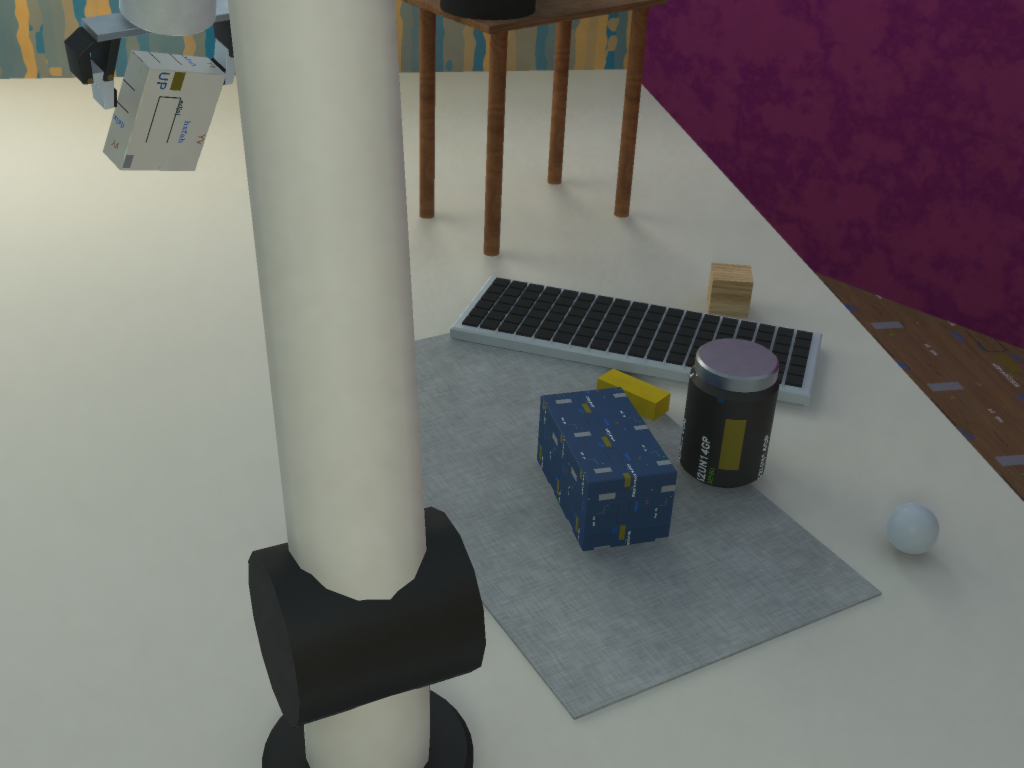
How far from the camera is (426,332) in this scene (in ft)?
4.03

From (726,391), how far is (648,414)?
0.14 meters

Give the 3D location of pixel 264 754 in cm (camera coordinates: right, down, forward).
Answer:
(-14.6, 21.9, 70.8)

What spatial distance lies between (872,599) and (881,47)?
2626 millimetres

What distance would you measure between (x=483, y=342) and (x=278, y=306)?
650 mm

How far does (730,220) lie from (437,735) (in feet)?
3.11

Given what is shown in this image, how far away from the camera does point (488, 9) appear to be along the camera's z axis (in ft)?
4.11

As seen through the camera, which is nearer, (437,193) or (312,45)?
(312,45)

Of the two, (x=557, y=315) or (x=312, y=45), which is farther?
(x=557, y=315)

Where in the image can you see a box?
(163, 112)

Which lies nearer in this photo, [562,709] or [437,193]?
[562,709]

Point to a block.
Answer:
[638, 392]

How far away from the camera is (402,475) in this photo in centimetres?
59.7

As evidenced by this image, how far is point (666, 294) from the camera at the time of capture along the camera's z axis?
132.5 cm

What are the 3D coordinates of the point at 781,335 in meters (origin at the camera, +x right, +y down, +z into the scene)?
(0.273, -0.049, 1.214)

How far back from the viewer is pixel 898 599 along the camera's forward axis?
899mm

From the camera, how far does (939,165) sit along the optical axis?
125.96 inches

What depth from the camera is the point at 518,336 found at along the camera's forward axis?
1.19 meters

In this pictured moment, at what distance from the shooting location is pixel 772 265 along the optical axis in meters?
1.40
